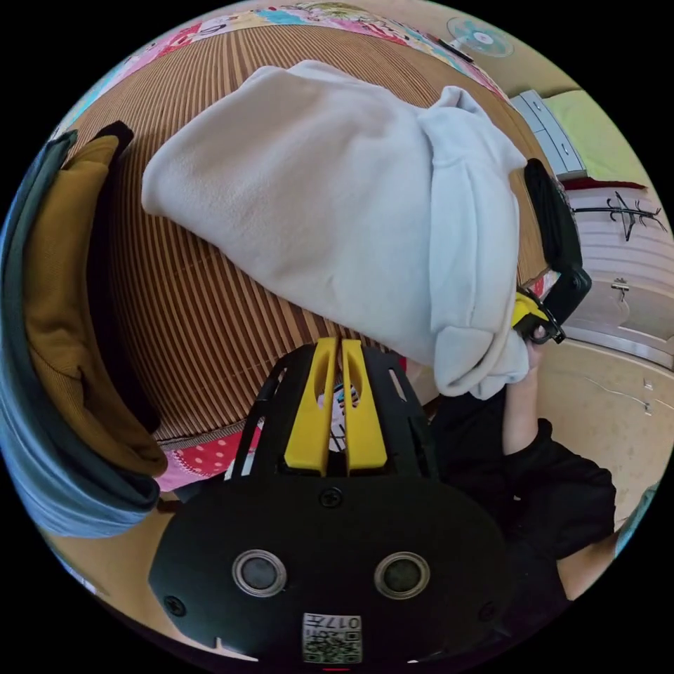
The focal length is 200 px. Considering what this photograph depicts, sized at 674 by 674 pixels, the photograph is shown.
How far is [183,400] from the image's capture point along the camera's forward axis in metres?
0.154
